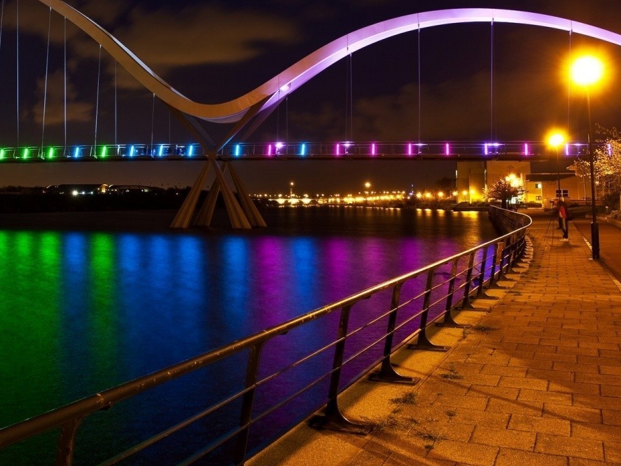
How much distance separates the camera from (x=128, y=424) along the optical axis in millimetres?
9560

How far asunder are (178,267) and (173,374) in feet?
98.5

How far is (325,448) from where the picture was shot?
4.87 meters

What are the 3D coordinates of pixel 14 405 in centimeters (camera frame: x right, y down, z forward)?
(-456, 266, 1062)

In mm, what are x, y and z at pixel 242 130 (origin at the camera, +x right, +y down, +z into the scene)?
(-6298, -9365, 63771)

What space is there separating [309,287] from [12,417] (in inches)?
640

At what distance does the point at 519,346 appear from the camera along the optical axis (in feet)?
28.4

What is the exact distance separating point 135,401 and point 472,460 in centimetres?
733

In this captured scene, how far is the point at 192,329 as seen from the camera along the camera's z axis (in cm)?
1802

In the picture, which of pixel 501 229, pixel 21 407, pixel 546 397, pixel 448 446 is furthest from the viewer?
pixel 501 229

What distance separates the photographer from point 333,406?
5395 mm

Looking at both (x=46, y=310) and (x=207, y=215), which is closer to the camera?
(x=46, y=310)

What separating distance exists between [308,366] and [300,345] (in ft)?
6.40

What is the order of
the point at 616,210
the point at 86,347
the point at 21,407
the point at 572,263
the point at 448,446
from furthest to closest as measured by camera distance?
1. the point at 616,210
2. the point at 572,263
3. the point at 86,347
4. the point at 21,407
5. the point at 448,446

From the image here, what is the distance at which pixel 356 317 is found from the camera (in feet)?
58.0

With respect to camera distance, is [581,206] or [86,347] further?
[581,206]

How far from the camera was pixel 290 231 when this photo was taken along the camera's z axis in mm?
64782

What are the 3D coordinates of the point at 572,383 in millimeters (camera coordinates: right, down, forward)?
(2339, 1351, 6947)

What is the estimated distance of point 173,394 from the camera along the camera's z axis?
36.2 feet

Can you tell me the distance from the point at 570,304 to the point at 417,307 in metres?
7.11

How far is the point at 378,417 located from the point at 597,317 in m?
6.27

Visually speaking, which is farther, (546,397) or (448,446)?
(546,397)

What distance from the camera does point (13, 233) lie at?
204 feet
